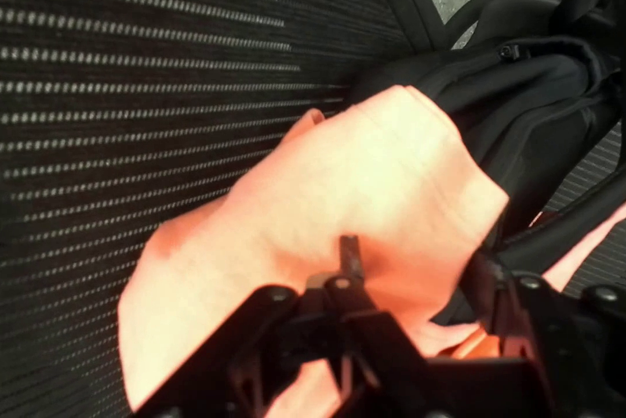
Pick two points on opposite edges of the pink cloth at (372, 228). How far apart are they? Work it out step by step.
Physical size ≈ 15.4 cm
Edge pixels: (133, 272), (506, 204)
Apparent size = sqrt((506 - 133)^2 + (272 - 204)^2) = 379 px
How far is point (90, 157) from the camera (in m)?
0.147
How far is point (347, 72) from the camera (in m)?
0.237
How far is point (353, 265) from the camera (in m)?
0.139
